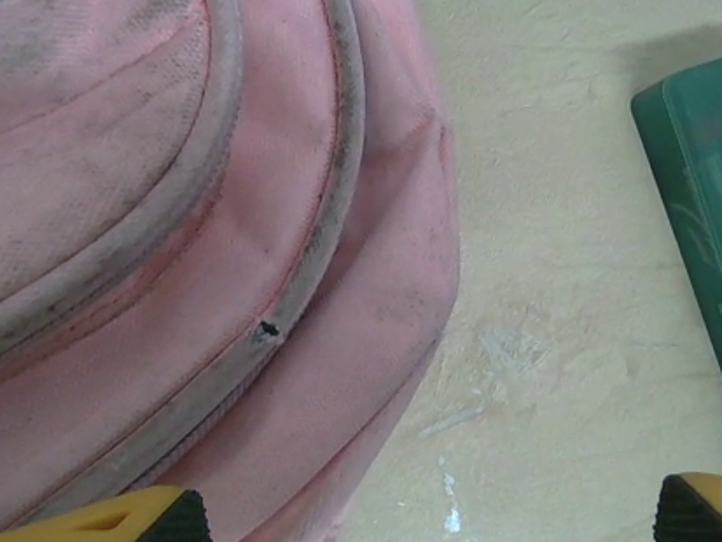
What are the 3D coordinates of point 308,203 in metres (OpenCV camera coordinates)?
(-0.010, -0.013, 0.130)

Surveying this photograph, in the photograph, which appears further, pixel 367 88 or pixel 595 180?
pixel 595 180

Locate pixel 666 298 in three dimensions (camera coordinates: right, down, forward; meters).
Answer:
(0.121, 0.011, 0.259)

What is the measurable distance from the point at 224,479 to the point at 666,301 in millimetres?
201

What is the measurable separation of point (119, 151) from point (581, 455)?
0.193m

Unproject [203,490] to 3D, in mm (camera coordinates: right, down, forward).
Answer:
(-27, 38, 120)

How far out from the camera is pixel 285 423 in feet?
0.405

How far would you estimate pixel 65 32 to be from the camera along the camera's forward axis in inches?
4.45

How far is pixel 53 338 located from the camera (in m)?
0.113

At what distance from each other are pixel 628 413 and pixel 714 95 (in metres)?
0.124

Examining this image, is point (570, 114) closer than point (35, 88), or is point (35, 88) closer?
point (35, 88)

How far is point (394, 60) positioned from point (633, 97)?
0.155m

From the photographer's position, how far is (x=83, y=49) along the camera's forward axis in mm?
114

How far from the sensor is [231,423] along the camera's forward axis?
0.403 feet

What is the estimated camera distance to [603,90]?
0.848 ft

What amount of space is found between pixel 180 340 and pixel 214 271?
13 millimetres

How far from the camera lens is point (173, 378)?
119mm

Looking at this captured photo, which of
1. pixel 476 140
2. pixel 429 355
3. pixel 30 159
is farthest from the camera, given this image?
pixel 476 140

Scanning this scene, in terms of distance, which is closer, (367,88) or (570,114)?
(367,88)

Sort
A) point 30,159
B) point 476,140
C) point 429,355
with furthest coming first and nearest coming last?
point 476,140 > point 429,355 > point 30,159

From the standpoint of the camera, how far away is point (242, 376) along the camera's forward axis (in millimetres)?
122

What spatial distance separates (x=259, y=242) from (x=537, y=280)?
0.140 meters

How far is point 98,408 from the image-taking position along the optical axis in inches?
4.54
